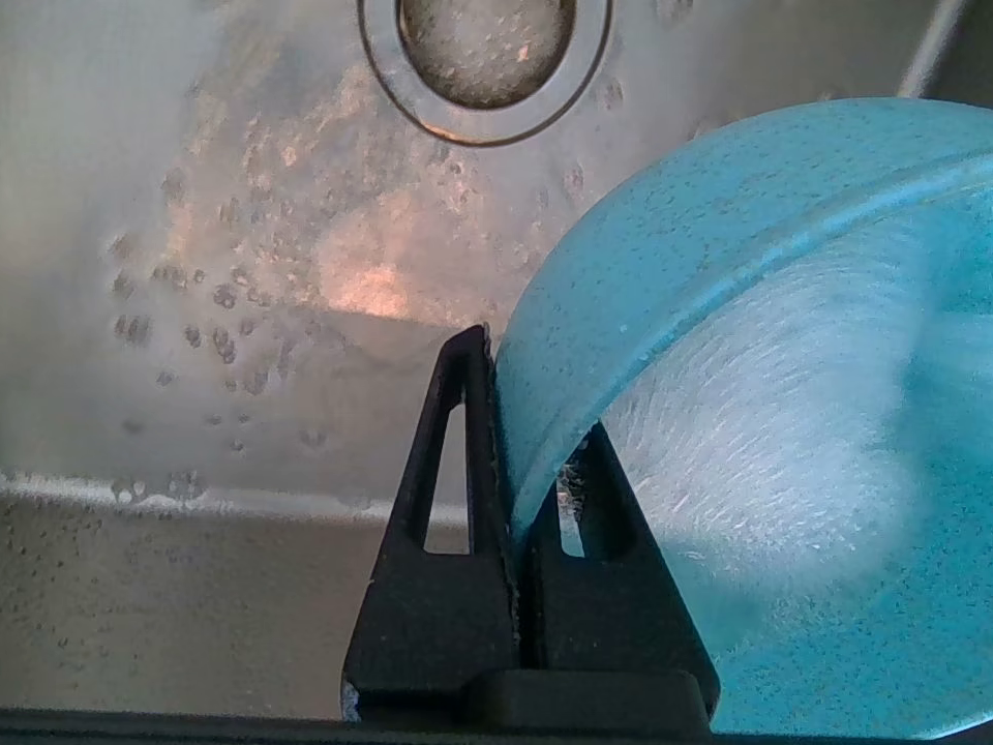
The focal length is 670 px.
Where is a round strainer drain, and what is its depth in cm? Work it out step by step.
Location: (485, 65)
Edge pixels: (377, 72), (592, 72)
Size in the image = 592 - 377 = 215 px
Actual size ≈ 10.3 cm
Distance from the camera = focal length · actual size / size in the image = 670 · 10.3 / 215 = 32.1 cm
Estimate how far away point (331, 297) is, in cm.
32.9
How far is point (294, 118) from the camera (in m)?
0.294
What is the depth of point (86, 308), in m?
0.303
